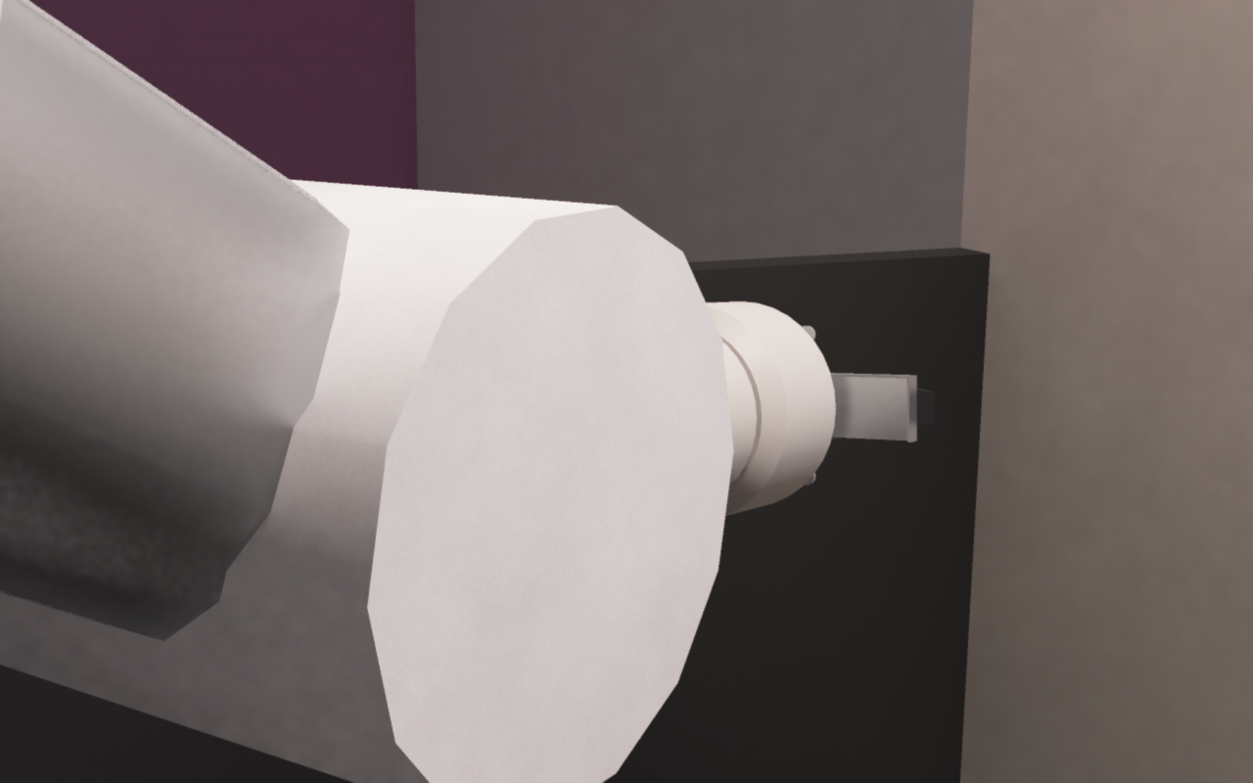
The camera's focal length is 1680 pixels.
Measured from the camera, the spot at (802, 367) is 433mm away.
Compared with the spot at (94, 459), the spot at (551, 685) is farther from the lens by 59mm.
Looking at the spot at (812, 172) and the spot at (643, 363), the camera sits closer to the spot at (643, 363).
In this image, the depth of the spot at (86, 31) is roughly 3601mm.
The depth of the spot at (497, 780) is 279mm.
